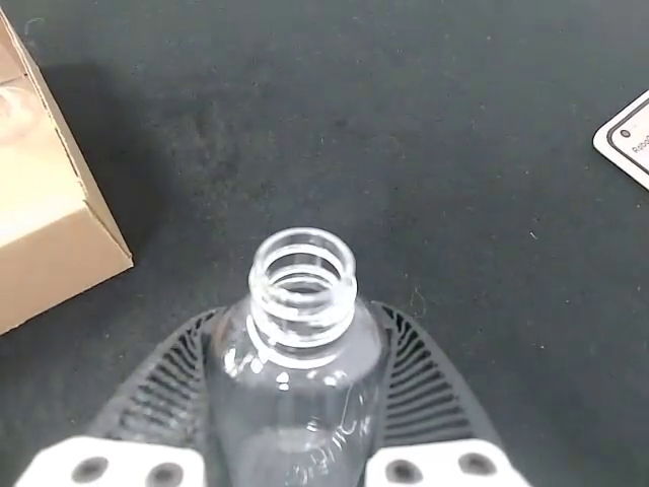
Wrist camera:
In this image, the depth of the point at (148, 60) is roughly 10.7 inches.
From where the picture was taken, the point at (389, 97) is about 10.0 inches away.
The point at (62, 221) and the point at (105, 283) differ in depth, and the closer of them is the point at (62, 221).
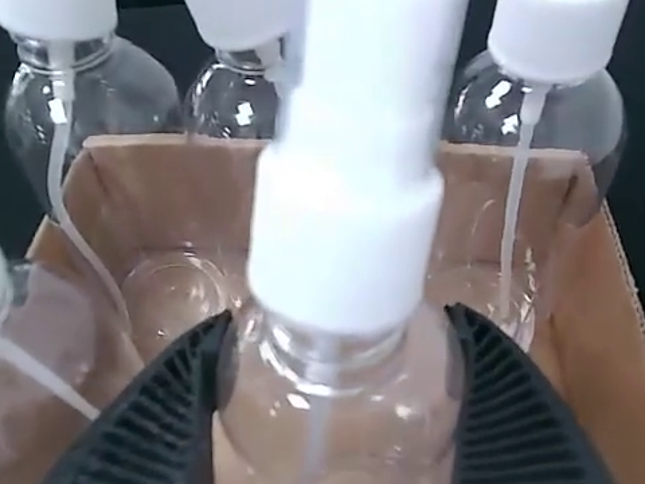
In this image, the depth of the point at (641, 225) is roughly 9.0 inches.
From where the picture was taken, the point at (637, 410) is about 6.0 inches away.
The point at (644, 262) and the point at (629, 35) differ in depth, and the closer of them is the point at (644, 262).
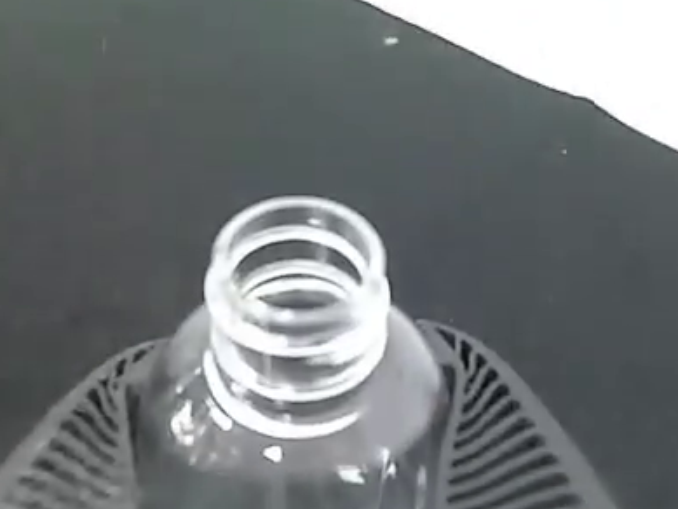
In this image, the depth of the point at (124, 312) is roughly 11.9 inches.
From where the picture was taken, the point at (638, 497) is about 10.7 inches away.
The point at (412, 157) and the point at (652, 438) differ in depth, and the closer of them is the point at (652, 438).
